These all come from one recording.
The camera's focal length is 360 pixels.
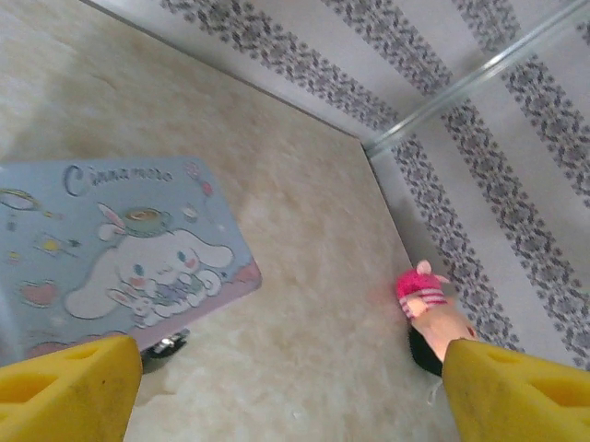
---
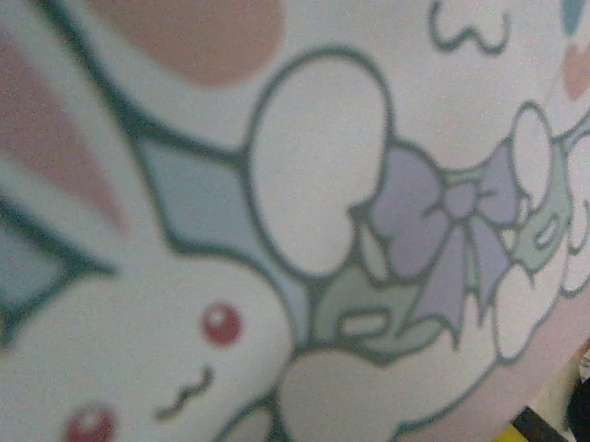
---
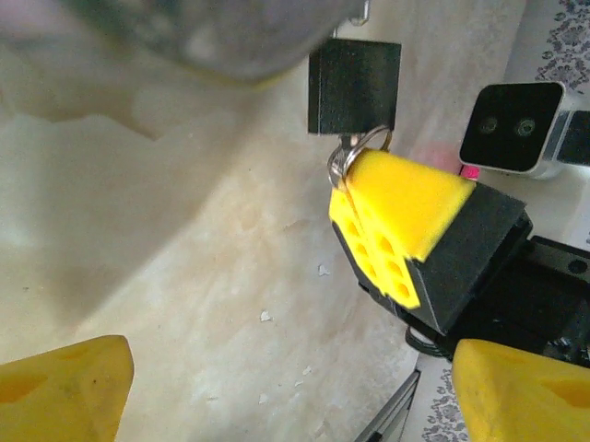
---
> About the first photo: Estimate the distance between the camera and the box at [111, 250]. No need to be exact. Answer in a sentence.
It's 22 cm away.
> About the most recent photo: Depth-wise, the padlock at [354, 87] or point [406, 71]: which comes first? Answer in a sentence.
The padlock at [354, 87] is in front.
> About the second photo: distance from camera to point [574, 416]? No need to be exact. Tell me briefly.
Roughly 33 cm from the viewpoint.
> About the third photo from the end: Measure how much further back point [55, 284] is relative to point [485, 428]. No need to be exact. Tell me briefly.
About 12 cm further away.
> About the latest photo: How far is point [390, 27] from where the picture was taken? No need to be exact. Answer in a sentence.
It's roughly 20 cm from the lens.
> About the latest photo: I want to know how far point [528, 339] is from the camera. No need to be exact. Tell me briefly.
13 cm, roughly.
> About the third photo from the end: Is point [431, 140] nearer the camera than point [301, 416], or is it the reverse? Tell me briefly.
point [301, 416]
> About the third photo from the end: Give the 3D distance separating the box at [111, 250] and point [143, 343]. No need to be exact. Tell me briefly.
~6 cm
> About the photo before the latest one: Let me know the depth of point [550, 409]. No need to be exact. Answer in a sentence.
The depth is 31 cm.
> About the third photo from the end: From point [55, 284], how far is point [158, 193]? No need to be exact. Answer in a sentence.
My estimate is 10 cm.
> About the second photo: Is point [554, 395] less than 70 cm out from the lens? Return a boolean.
true
